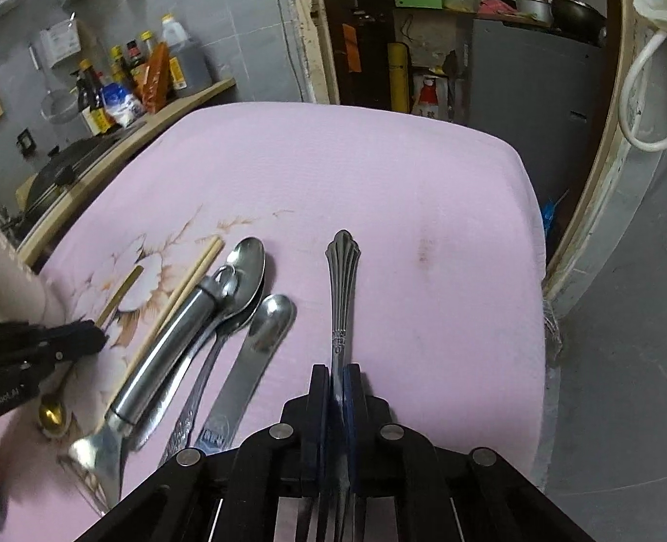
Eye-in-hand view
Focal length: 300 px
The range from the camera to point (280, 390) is 12 cm.
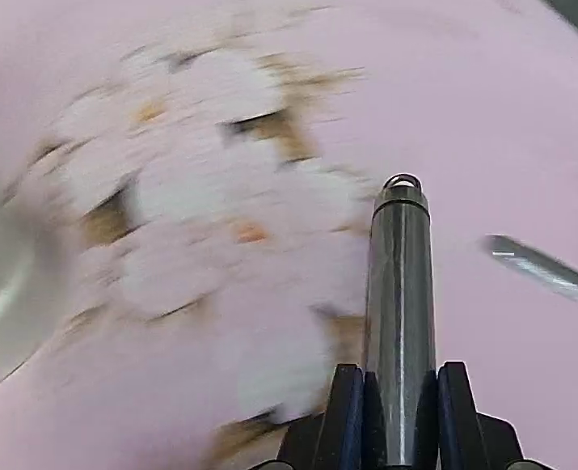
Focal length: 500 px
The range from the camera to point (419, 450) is 10 cm.
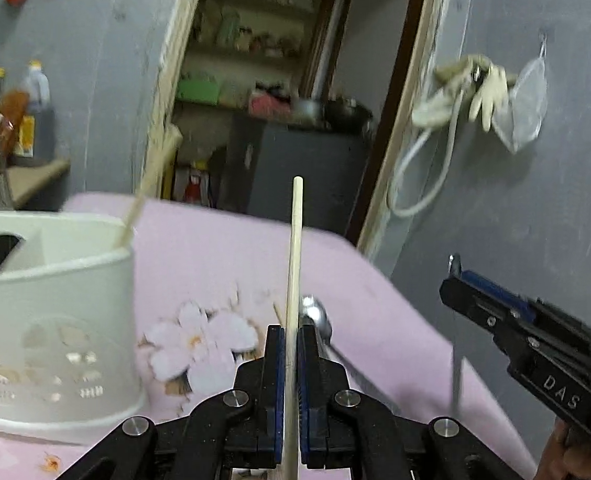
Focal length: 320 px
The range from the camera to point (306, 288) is 39 cm.
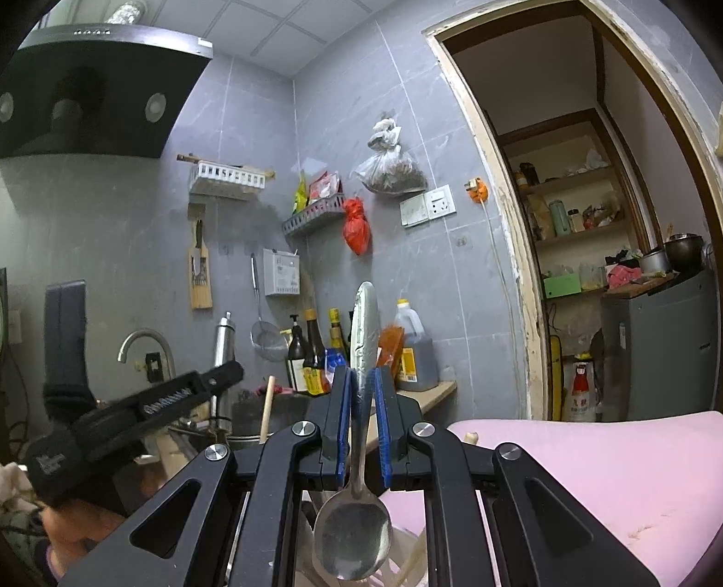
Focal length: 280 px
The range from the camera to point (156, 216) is 68 cm.
